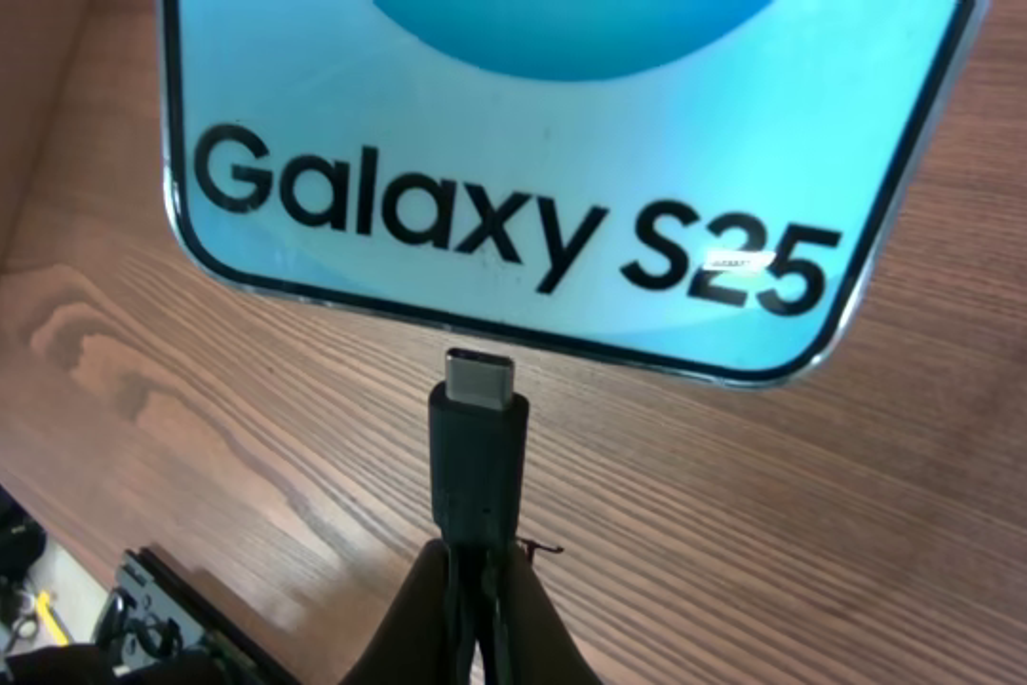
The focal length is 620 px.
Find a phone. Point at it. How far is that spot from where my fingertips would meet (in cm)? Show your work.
Where the fingertips would meet: pixel (471, 567), depth ~ 9.5 cm
Phone: pixel (590, 179), depth ~ 5.9 cm
Forward = object depth - fingertip depth = 5.9 - 9.5 = -3.6 cm
Right of the fingertips ~ 1.1 cm
Down from the fingertips ~ -5.0 cm
Straight-line distance = sqrt(forward**2 + right**2 + down**2) = sqrt((-3.6)**2 + 1.1**2 + (-5.0)**2) = 6.3 cm
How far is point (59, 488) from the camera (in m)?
0.590
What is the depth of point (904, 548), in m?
0.270
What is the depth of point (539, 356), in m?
0.369
